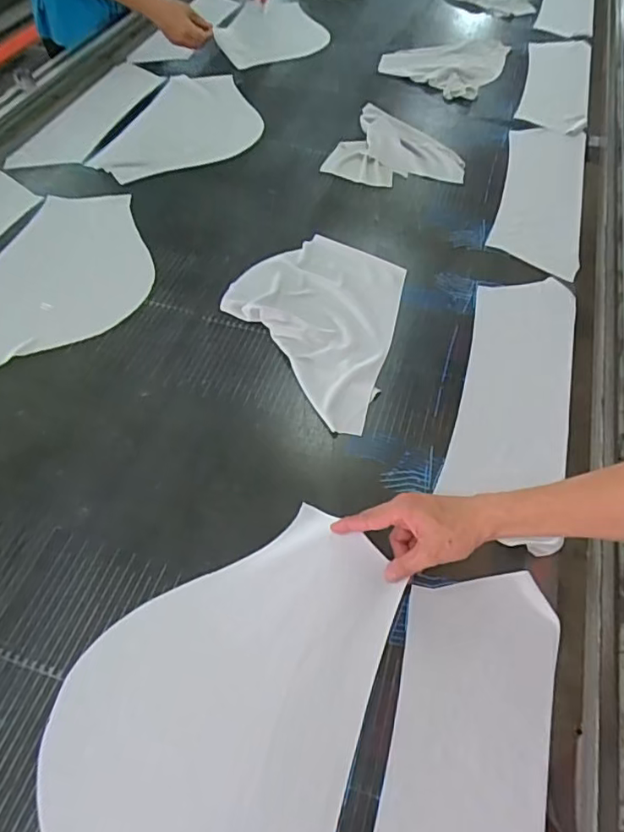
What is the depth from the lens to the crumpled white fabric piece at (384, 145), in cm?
108.5
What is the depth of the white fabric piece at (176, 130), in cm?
113.3
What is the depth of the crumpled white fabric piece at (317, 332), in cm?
82.8
